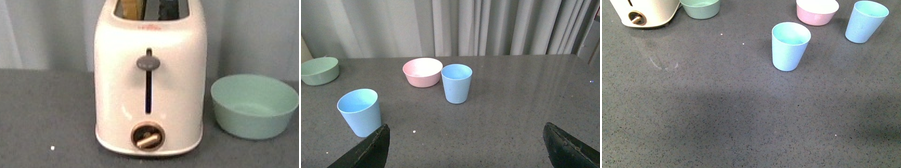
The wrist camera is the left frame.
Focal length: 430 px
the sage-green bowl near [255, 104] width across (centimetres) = 11.5
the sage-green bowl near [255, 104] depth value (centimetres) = 65.0
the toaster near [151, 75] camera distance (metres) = 0.458
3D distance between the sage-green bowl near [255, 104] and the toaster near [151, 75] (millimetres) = 248
